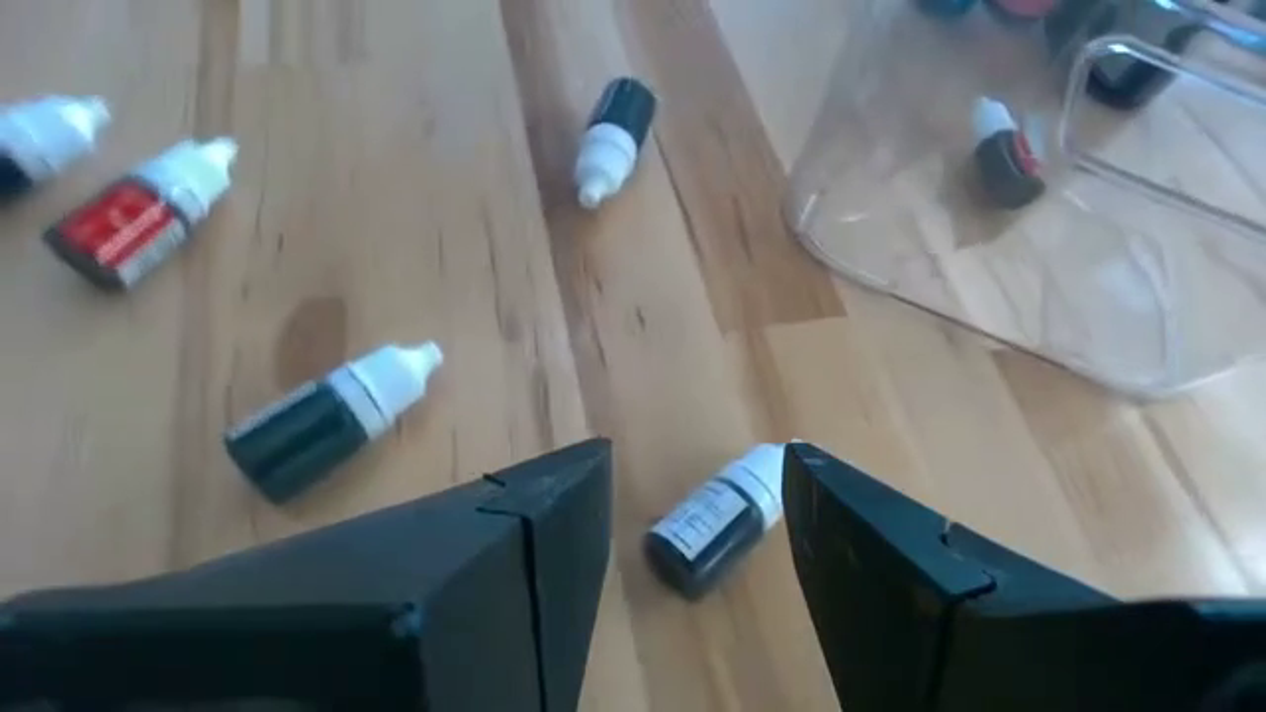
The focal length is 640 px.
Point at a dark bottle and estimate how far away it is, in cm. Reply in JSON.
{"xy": [701, 540], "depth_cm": 13.9}
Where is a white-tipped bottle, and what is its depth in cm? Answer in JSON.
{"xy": [50, 127], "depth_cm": 16.5}
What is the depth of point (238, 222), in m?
0.177
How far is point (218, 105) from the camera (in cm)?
19.6
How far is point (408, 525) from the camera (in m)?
0.063
